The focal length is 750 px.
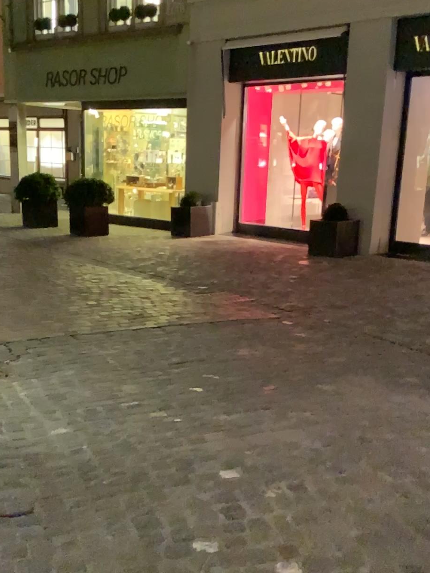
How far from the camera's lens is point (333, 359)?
491cm

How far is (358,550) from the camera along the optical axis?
248 cm

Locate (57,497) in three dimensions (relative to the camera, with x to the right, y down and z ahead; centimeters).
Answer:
(-60, 81, 281)

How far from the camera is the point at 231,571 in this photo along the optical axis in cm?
234

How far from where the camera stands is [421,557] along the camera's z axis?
2453 mm

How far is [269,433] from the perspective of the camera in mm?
3534

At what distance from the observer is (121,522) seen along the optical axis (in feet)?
8.67

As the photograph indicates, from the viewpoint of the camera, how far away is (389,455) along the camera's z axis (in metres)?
3.32

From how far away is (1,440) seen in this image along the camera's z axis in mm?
3328

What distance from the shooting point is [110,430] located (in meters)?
3.52
